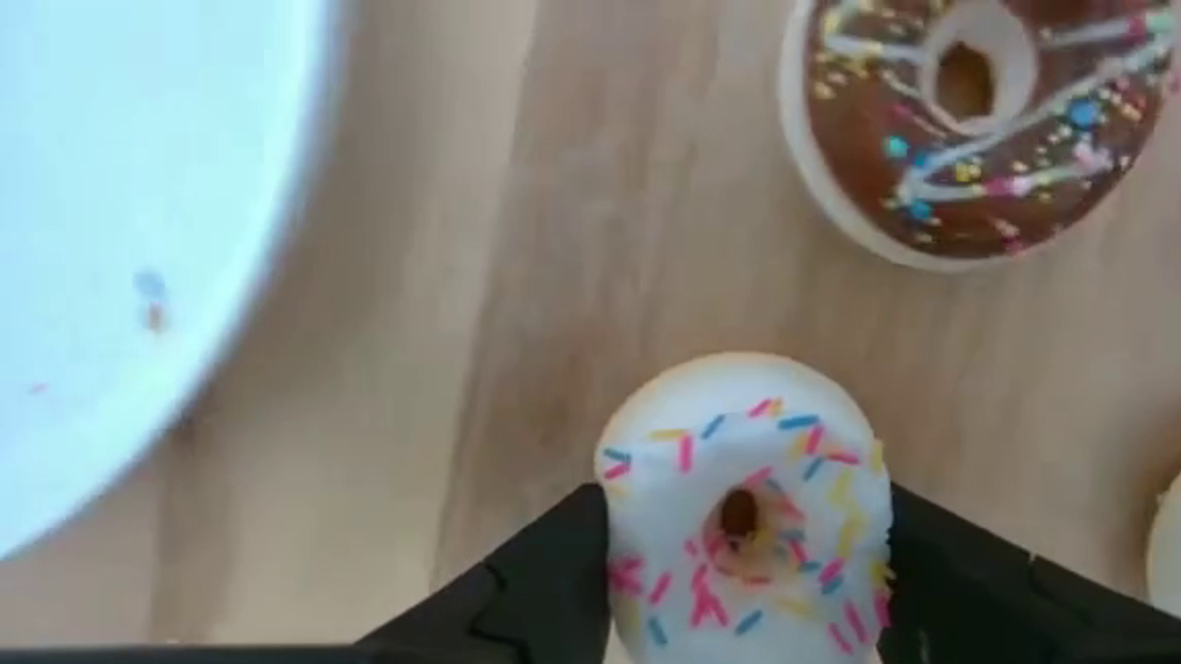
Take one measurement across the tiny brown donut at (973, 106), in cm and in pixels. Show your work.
Physical span ≈ 4.2 cm
Opposite edges: (788, 135), (1149, 135)
Span in pixels = 1149 − 788 = 361 px
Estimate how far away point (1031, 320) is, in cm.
10.6
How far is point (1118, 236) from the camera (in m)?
0.102
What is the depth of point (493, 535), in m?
0.117
